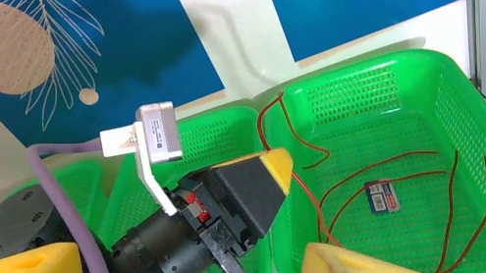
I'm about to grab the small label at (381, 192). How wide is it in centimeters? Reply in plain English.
Probably around 3.5 centimeters.
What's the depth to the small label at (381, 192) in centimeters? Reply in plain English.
The depth is 52.6 centimeters.
